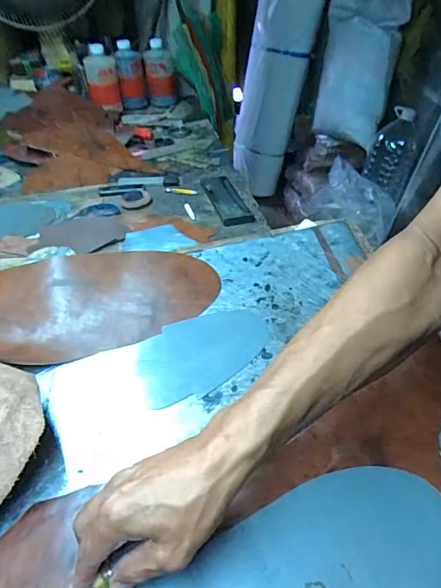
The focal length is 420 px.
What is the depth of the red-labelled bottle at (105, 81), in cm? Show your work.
Edges: (94, 43), (108, 110)
Physical size ≈ 16.8 cm
Size in pixels = sqrt((108 - 94)^2 + (110 - 43)^2) = 68 px
Depth = focal length * physical size / size in pixels = 420 * 16.8 / 68 = 103.8 cm
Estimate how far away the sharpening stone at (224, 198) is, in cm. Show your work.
Edges: (213, 176), (241, 225)
Physical size ≈ 10.0 cm
Size in pixels = sqrt((241 - 213)^2 + (225 - 176)^2) = 56 px
Depth = focal length * physical size / size in pixels = 420 * 10.0 / 56 = 75.0 cm
